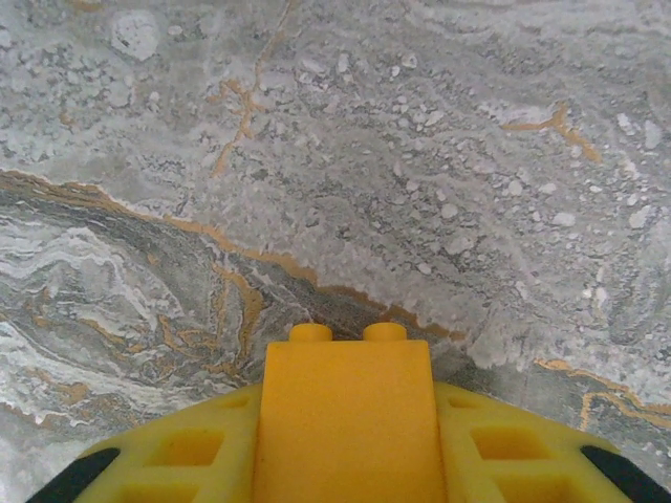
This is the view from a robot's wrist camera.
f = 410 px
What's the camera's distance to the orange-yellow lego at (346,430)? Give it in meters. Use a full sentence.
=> The orange-yellow lego at (346,430) sits 0.072m from the camera.
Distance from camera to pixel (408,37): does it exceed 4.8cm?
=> Yep.
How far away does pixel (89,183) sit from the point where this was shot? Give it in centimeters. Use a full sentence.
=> Seen from the camera, pixel (89,183) lies at a depth of 9.2cm.
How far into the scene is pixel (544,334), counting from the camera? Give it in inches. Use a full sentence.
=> The distance from the camera to pixel (544,334) is 3.6in.
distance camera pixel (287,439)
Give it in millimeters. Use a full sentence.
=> In this image, the depth of pixel (287,439) is roughly 72mm.
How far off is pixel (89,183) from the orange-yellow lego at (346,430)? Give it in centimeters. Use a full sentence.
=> Pixel (89,183) lies at a distance from the orange-yellow lego at (346,430) of about 7.7cm.
